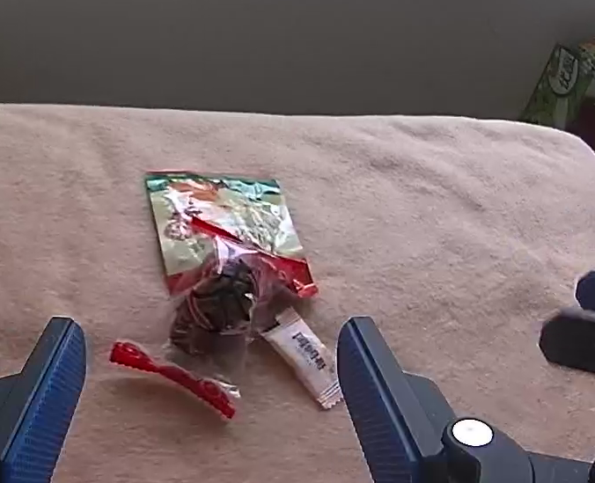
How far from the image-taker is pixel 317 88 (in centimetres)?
85.3

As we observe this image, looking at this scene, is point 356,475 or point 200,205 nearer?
point 356,475

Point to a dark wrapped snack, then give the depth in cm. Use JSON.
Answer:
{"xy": [214, 312], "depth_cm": 21.2}

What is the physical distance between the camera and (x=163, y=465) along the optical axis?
190 millimetres

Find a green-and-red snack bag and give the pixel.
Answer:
[218, 224]

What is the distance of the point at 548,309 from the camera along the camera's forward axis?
1.038 feet

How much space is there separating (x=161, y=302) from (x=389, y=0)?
27.59 inches

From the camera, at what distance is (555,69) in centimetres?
94.3

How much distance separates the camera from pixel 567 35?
924 millimetres

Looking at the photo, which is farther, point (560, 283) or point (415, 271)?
point (560, 283)

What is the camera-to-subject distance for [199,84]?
2.583 ft

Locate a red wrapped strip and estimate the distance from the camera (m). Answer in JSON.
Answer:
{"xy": [174, 378], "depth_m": 0.214}

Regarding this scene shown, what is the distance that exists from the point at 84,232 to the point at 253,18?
1.899 feet

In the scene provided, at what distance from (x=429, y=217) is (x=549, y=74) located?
79.9 cm

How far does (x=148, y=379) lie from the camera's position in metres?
0.21

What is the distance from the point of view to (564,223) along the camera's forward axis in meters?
0.40

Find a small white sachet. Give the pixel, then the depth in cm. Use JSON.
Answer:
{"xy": [302, 361], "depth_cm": 23.9}

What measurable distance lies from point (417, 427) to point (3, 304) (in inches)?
7.60

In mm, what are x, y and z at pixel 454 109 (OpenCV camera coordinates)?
(301, -240, 970)

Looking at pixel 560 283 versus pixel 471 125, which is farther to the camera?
pixel 471 125

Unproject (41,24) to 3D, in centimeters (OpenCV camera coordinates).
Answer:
(-34.7, -29.8, 64.2)
